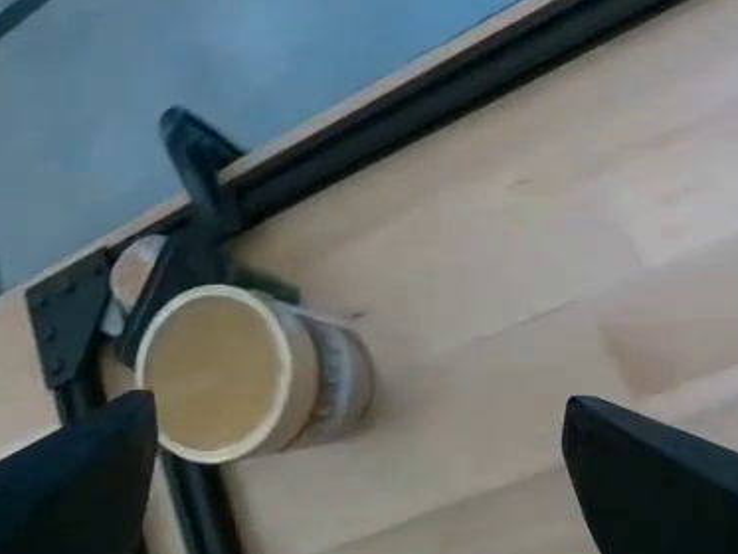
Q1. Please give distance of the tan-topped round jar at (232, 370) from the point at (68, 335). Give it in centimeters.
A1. Around 16.2 centimetres.

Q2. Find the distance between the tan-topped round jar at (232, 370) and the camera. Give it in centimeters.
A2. Around 21.2 centimetres.

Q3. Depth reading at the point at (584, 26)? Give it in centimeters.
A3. Around 28.9 centimetres.

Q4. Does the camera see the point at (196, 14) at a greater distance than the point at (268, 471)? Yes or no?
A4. Yes.

